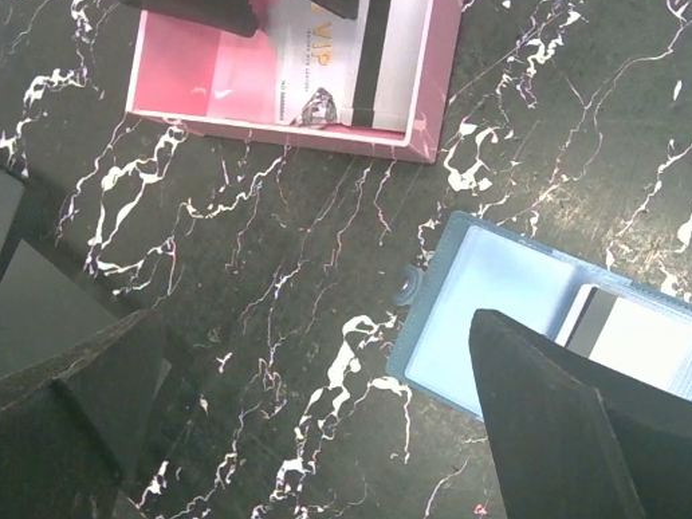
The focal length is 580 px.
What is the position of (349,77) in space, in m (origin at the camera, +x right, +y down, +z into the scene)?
(0.002, -0.110, 0.347)

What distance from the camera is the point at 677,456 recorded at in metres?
0.064

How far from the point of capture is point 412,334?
34.0 cm

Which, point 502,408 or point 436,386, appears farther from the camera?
point 436,386

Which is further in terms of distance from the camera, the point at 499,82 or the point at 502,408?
the point at 499,82

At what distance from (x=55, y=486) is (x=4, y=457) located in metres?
0.017

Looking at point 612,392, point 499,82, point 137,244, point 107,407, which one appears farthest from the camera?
point 137,244

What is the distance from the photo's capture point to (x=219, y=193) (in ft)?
1.288

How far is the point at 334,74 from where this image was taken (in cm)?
35.2

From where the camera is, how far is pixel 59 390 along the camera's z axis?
91 millimetres

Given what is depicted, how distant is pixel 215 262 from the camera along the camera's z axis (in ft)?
1.291

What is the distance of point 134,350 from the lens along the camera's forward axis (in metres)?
0.126

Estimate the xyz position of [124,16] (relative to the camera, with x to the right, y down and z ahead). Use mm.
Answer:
(-164, -180, 418)

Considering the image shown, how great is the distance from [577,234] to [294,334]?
0.179 metres

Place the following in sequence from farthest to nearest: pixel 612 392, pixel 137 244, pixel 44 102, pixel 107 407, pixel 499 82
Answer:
pixel 44 102 > pixel 137 244 > pixel 499 82 > pixel 107 407 > pixel 612 392

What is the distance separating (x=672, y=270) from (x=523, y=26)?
15.5cm

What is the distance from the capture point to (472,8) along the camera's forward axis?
0.338 metres

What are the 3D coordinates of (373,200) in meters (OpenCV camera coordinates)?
(0.017, -0.036, 0.358)

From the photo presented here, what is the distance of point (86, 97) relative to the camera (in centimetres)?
42.9

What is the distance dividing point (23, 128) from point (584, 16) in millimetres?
411

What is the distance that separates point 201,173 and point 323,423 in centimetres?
18.5

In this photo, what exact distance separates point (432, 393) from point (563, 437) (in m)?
0.248

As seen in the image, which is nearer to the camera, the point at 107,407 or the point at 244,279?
the point at 107,407
